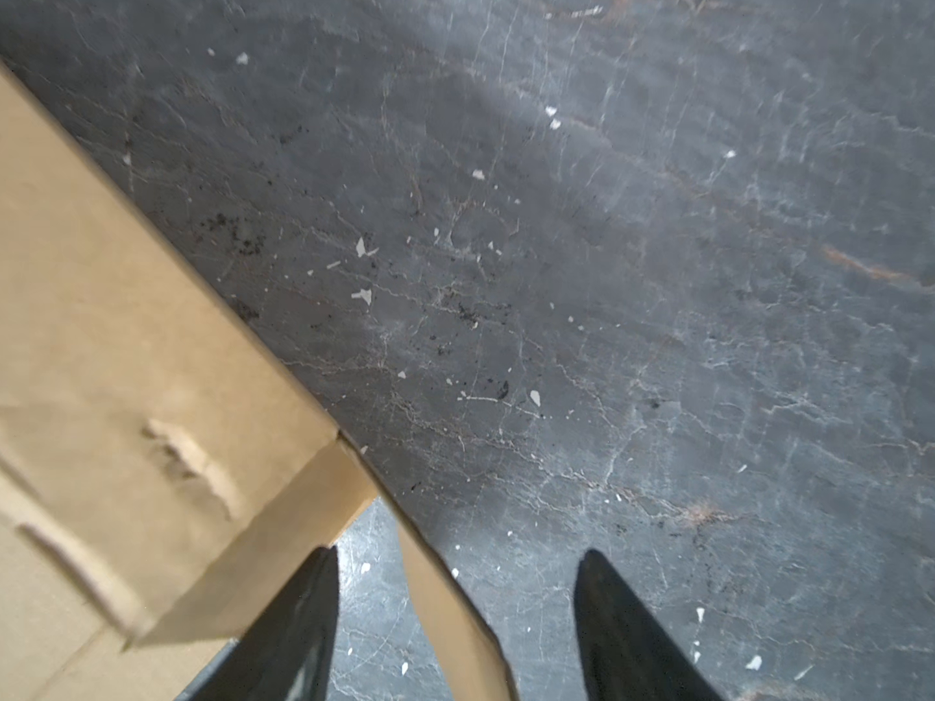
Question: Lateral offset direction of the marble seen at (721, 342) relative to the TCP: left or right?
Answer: Right.

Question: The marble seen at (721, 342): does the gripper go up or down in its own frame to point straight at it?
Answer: Down.

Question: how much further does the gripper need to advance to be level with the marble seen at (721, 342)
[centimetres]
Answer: 16.4 cm.

